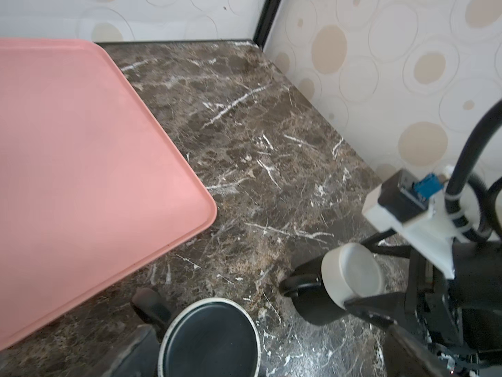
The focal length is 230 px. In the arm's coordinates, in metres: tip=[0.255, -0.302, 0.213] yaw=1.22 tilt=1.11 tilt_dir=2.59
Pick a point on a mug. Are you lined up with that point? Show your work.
Mug: pixel (209, 357)
Spot straight below the gripper: (211, 358)
Gap right in the image ≈ -0.001 m
Gap up in the image ≈ 0.001 m
Image right, in the arm's axes = (cos(yaw), sin(yaw)) = (cos(1.22), sin(1.22)) = (0.344, 0.939)
Image up, in the arm's axes = (-sin(yaw), cos(yaw)) = (-0.939, 0.344)
Move = gap right × image right + gap up × image up = -0.001 × (0.344, 0.939) + 0.001 × (-0.939, 0.344) = (-0.001, -0.001) m
Target = tip + move = (0.255, -0.302) + (-0.001, -0.001) = (0.254, -0.303) m
Distance to move = √((-0.001)² + (-0.001)²) = 0.001 m
Lined up (within 0.02 m)? 0.001 < 0.02, so yes
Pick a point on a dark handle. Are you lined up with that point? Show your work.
Dark handle: pixel (299, 282)
Spot straight below the gripper: (211, 358)
Gap right in the image ≈ 0.114 m
Gap up in the image ≈ 0.084 m
Image right, in the arm's axes = (cos(yaw), sin(yaw)) = (cos(1.22), sin(1.22)) = (0.344, 0.939)
Image up, in the arm's axes = (-sin(yaw), cos(yaw)) = (-0.939, 0.344)
Move = gap right × image right + gap up × image up = 0.114 × (0.344, 0.939) + 0.084 × (-0.939, 0.344) = (-0.040, 0.136) m
Target = tip + move = (0.255, -0.302) + (-0.040, 0.136) = (0.215, -0.166) m
Distance to move = √((-0.040)² + 0.136²) = 0.142 m
Lined up (within 0.02 m)? 0.142 ≥ 0.02, so no
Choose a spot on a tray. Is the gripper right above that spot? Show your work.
Tray: pixel (74, 193)
Spot straight below the gripper: (211, 358)
Gap right in the image ≈ -0.172 m
Gap up in the image ≈ 0.161 m
Image right, in the arm's axes = (cos(yaw), sin(yaw)) = (cos(1.22), sin(1.22)) = (0.344, 0.939)
Image up, in the arm's axes = (-sin(yaw), cos(yaw)) = (-0.939, 0.344)
Move = gap right × image right + gap up × image up = -0.172 × (0.344, 0.939) + 0.161 × (-0.939, 0.344) = (-0.210, -0.106) m
Target = tip + move = (0.255, -0.302) + (-0.210, -0.106) = (0.045, -0.408) m
Distance to move = √((-0.210)² + (-0.106)²) = 0.235 m
Lined up (within 0.02 m)? 0.235 ≥ 0.02, so no
